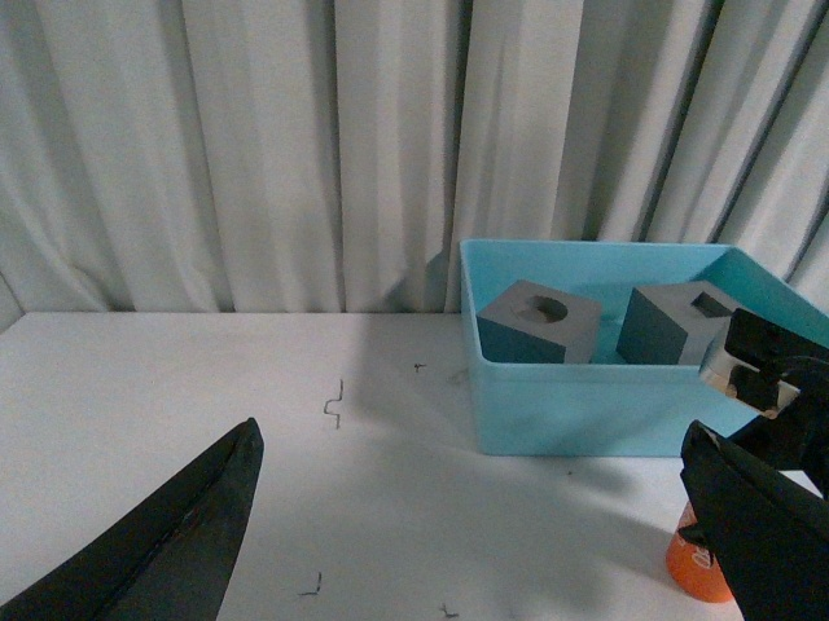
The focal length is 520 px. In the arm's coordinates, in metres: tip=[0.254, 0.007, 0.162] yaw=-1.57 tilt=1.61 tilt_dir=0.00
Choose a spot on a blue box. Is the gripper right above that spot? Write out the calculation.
Blue box: pixel (583, 403)
Where the gripper would land: below the picture
Offset right in the picture ≈ 0.128 m
Offset up in the picture ≈ 0.242 m
Picture right, in the arm's axes = (cos(yaw), sin(yaw)) = (cos(-1.57), sin(-1.57)) = (0.001, -1.000)
Picture up, in the arm's axes = (-sin(yaw), cos(yaw)) = (1.000, 0.001)
Move = offset right * picture right + offset up * picture up = 0.128 * (0.001, -1.000) + 0.242 * (1.000, 0.001) = (0.242, -0.128) m
Goal = tip + move = (0.254, 0.007) + (0.242, -0.128) = (0.496, -0.121) m
Length of the move = sqrt(0.242^2 + (-0.128)^2) = 0.274 m
Lined up (within 0.02 m)? 0.274 >= 0.02, so no
